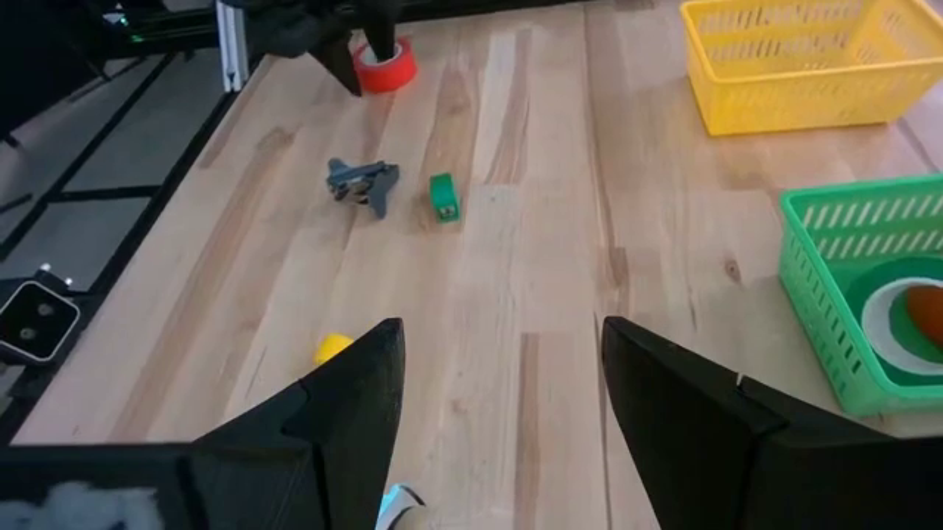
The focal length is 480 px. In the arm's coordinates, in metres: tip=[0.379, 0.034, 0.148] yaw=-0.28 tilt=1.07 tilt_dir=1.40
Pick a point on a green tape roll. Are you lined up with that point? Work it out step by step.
Green tape roll: at (908, 267)
Where the gripper would land if lowered straight down: (559, 510)
Gap right in the image ~ 0.179 m
Gap up in the image ~ 0.088 m
Image right, in the arm's axes = (cos(yaw), sin(yaw)) = (cos(-0.28), sin(-0.28)) = (0.961, -0.276)
Image up, in the arm's axes = (-sin(yaw), cos(yaw)) = (0.276, 0.961)
Move = gap right * image right + gap up * image up = 0.179 * (0.961, -0.276) + 0.088 * (0.276, 0.961) = (0.196, 0.035) m
Goal = tip + move = (0.379, 0.034) + (0.196, 0.035) = (0.575, 0.069) m
Length of the move = sqrt(0.196**2 + 0.035**2) = 0.199 m
Lined up (within 0.02 m)? 0.199 >= 0.02, so no
